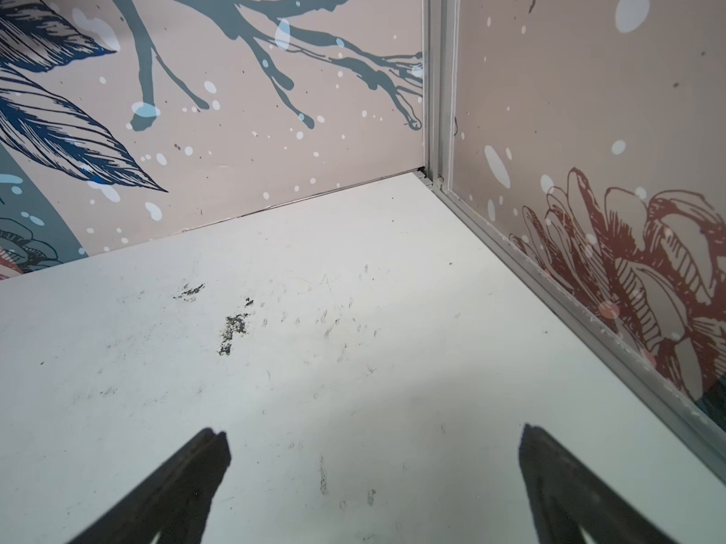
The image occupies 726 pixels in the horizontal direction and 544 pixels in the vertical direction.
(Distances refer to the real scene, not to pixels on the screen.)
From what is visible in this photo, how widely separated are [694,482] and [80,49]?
65.5 centimetres

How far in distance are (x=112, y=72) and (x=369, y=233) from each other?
36.1 centimetres

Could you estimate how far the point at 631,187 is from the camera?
0.766ft

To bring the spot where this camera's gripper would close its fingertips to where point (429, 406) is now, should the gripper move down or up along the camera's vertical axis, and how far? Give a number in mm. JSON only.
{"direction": "down", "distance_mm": 43}

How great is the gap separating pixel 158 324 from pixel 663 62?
0.465 meters

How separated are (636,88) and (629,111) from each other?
0.014m

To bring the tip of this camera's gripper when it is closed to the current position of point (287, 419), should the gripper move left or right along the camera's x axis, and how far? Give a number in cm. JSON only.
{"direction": "left", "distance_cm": 5.8}

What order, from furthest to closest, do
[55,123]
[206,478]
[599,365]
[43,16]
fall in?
[55,123], [43,16], [599,365], [206,478]

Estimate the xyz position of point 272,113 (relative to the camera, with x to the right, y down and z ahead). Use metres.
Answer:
(-0.130, -0.215, 0.443)

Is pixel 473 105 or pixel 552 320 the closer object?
pixel 552 320

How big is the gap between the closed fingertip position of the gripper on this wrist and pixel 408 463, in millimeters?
128

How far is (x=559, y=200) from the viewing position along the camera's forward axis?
1.011 ft

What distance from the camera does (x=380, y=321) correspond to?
0.289 metres

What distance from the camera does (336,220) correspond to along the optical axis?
426 mm

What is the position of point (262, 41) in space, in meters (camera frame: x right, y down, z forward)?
(-0.129, -0.278, 0.394)

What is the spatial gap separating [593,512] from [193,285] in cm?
39.1

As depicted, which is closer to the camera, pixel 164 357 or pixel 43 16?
pixel 164 357

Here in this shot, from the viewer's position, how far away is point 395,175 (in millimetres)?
536

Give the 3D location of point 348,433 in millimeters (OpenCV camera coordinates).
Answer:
(-10, 107, 219)

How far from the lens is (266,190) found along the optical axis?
0.500 metres

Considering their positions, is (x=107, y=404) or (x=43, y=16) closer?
(x=107, y=404)

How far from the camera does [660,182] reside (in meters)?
0.213

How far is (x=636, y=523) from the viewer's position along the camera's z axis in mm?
59

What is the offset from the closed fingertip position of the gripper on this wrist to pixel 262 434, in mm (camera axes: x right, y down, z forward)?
(-75, 62, 133)

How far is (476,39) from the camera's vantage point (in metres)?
0.362

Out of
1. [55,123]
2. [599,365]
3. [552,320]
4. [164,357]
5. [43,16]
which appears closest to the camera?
[599,365]

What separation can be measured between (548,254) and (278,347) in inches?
12.20
